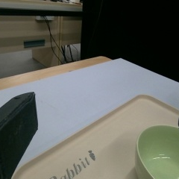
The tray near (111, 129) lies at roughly 325 mm from the camera.
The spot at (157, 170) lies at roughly 257 mm from the camera.
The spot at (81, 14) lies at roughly 1307 mm from the camera.
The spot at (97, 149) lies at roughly 279 mm from the camera.
